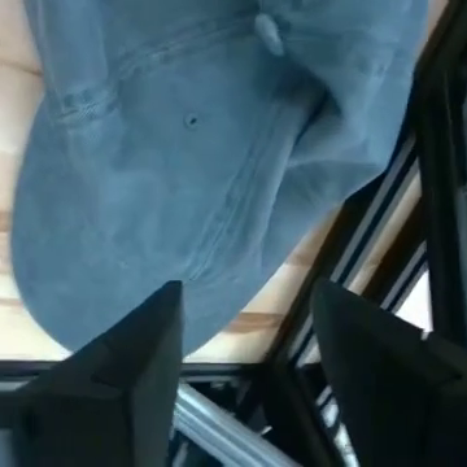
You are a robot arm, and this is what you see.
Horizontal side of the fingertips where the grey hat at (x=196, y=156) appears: left
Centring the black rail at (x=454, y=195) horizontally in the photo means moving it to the left.
